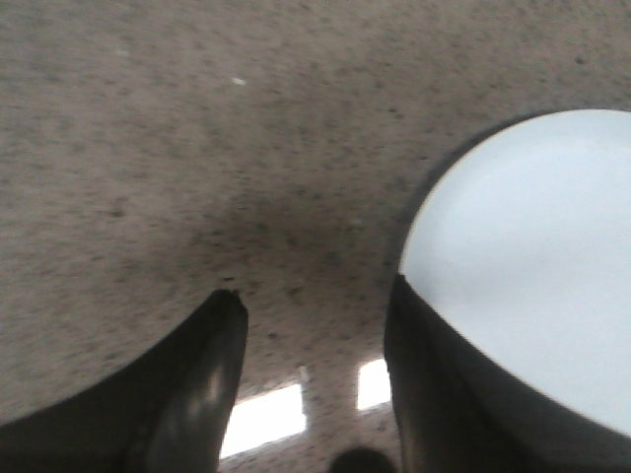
delta depth the surface at 536,208 vs the surface at 213,343, in mm? -> 129 mm.
Give the depth of the surface at 218,164 relative to the camera. Report lengths in mm. -> 235 mm.
Could you tell me how far apart the surface at 419,249 and the surface at 536,208 really are, in mm? -> 62 mm.
What's the distance from my viewpoint to the surface at 188,148, in mm? -> 236 mm.
how far apart the surface at 188,148 and the surface at 444,251
Report lengths in mm. -> 131 mm.
